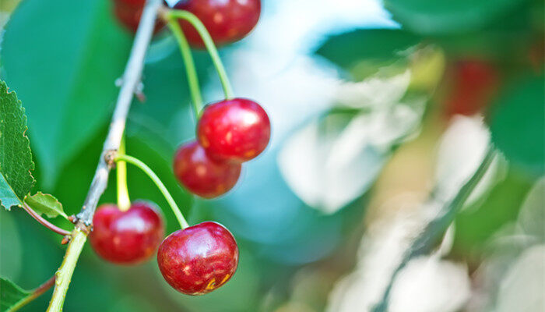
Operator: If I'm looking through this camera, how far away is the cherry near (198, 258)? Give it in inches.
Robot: about 7.7 inches
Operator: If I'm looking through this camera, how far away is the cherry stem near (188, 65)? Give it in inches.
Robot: about 9.7 inches
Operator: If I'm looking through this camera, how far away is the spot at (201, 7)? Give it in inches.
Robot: about 9.9 inches
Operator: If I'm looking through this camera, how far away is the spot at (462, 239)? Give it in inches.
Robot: about 14.0 inches
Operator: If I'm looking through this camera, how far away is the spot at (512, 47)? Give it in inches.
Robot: about 12.1 inches
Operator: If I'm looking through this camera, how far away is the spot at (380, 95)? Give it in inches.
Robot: about 13.7 inches
